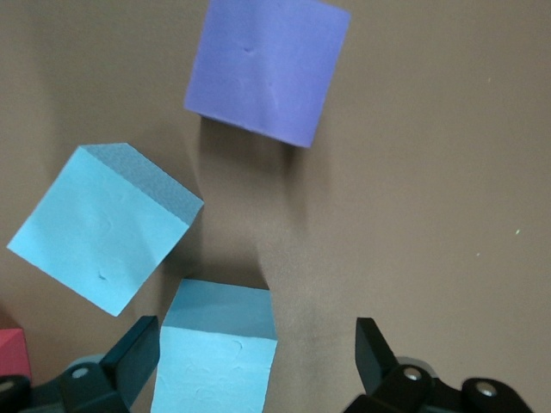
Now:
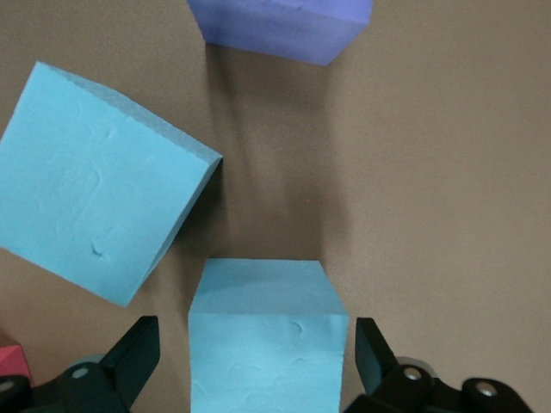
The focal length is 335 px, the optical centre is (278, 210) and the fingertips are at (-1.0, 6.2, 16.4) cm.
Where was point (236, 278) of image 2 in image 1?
[201, 299]
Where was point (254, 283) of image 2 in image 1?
[214, 305]
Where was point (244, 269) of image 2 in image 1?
[209, 292]
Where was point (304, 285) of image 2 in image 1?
[252, 311]
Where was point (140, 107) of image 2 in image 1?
[145, 161]
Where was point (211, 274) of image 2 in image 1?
[183, 294]
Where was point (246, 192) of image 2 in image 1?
[219, 230]
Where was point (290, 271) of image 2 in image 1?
[244, 297]
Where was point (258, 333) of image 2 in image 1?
[210, 345]
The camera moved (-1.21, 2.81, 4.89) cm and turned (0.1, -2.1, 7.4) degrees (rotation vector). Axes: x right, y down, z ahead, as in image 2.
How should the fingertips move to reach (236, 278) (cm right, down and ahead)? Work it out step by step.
Same point in image 1: (201, 299)
Lens distortion: small
Without the rotation = (201, 299) rotated by (-0.1, 2.1, -7.4) degrees = (226, 307)
Disparity in y = 307 − 278 = 29 px
Pixels from centre = 307 − 210 = 97 px
Depth = (focal length × move down − pixels from centre × move ahead) ÷ disparity = (335 × 2.81 − 97 × 4.89) ÷ 29 = (941.35 − 474.33) ÷ 29 = 467.02 ÷ 29 = 16.1 cm
Right of the camera = (x − centre x) × depth ÷ focal length = (236 − 278) × 16.1 ÷ 335 = -2.0 cm
Down from the camera = (y − centre y) × depth ÷ focal length = (278 − 210) × 16.1 ÷ 335 = 3.3 cm
Offset = (right, down, depth) − fingertips = (-2.0, 3.3, 16.1) − (-1.0, 6.2, 16.4) = (-1.0, -2.9, -0.3) cm
Is that point where the fingertips would close? no
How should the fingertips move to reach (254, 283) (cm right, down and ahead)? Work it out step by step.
Same point in image 1: (214, 305)
Lens distortion: small
Without the rotation = (214, 305) rotated by (-0.1, 2.1, -7.4) degrees = (239, 312)
Disparity in y = 312 − 283 = 29 px
Pixels from centre = 312 − 210 = 102 px
Depth = (focal length × move down − pixels from centre × move ahead) ÷ disparity = (335 × 2.81 − 102 × 4.89) ÷ 29 = (941.35 − 498.78) ÷ 29 = 442.57 ÷ 29 = 15.3 cm
Right of the camera = (x − centre x) × depth ÷ focal length = (254 − 278) × 15.3 ÷ 335 = -1.1 cm
Down from the camera = (y − centre y) × depth ÷ focal length = (283 − 210) × 15.3 ÷ 335 = 3.3 cm
Offset = (right, down, depth) − fingertips = (-1.1, 3.3, 15.3) − (-1.0, 6.2, 16.4) = (-0.1, -2.9, -1.1) cm
Is that point where the fingertips would close? no
